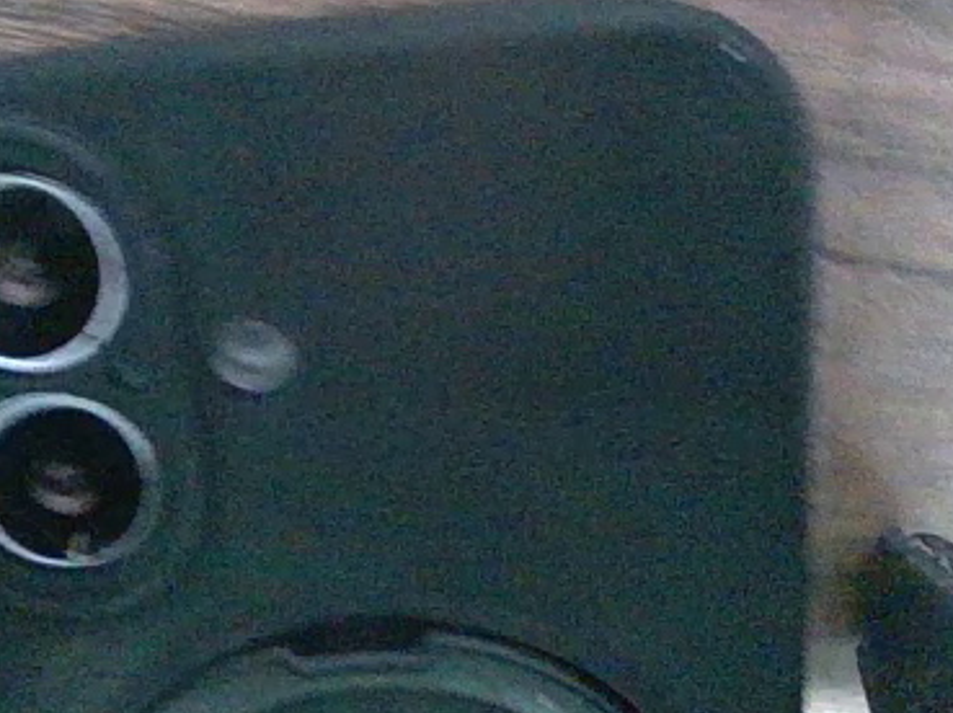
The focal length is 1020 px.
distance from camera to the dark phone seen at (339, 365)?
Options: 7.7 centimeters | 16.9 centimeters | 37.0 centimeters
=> 7.7 centimeters
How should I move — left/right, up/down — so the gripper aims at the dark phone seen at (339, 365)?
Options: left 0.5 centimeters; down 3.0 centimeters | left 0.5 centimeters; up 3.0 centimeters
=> left 0.5 centimeters; up 3.0 centimeters
